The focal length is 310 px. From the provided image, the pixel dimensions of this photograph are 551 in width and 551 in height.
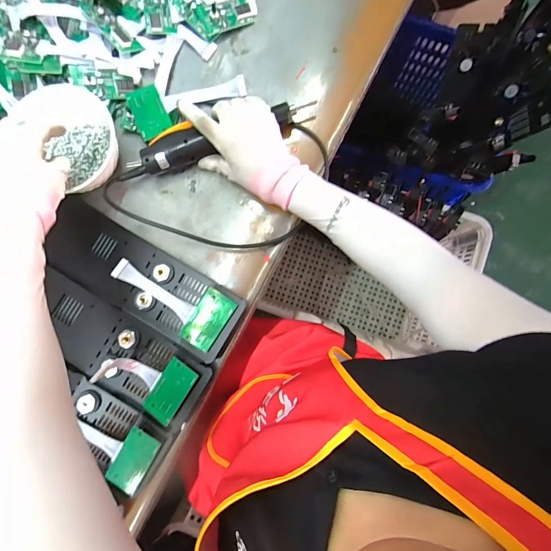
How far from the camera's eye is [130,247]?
0.44 meters

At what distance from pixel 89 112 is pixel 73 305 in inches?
10.77

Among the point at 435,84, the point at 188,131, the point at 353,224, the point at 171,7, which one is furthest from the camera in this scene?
the point at 435,84

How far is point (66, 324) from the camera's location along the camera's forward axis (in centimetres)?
43.5

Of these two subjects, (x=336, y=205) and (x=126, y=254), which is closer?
(x=336, y=205)

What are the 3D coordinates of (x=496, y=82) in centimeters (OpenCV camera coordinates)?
(62.0, -54.1, 88.0)

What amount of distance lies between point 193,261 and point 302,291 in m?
0.27

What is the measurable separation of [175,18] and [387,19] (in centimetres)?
30.7

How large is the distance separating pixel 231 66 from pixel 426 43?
85.9cm

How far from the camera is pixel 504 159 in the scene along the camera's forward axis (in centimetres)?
74.2

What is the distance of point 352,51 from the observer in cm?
45.8

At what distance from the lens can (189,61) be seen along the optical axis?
467 millimetres

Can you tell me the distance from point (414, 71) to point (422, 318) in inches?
43.34

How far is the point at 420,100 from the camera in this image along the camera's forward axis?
112.2cm

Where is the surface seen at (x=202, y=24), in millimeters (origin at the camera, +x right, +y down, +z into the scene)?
(-107, -368, 460)

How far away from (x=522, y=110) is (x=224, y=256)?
92.1 centimetres

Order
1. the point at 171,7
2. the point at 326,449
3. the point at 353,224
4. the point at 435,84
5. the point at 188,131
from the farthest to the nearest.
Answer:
1. the point at 435,84
2. the point at 171,7
3. the point at 188,131
4. the point at 353,224
5. the point at 326,449

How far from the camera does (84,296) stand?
0.44m

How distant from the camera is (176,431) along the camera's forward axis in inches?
16.36

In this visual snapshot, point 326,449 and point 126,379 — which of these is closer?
point 326,449

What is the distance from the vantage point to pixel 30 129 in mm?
335

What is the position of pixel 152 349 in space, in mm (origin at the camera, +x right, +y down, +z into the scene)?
(-169, 102, 431)

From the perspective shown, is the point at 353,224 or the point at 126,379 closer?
the point at 353,224
